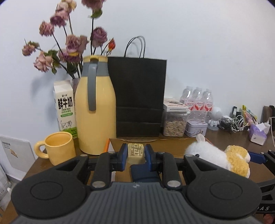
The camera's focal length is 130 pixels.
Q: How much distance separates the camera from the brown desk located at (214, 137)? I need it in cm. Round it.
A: around 55cm
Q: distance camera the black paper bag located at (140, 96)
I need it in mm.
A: around 505mm
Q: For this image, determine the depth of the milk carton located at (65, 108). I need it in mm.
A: around 426mm
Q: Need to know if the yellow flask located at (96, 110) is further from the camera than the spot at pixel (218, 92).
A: no
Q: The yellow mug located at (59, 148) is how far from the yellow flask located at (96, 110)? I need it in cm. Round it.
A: around 15cm
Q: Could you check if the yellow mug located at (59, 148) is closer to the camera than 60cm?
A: yes
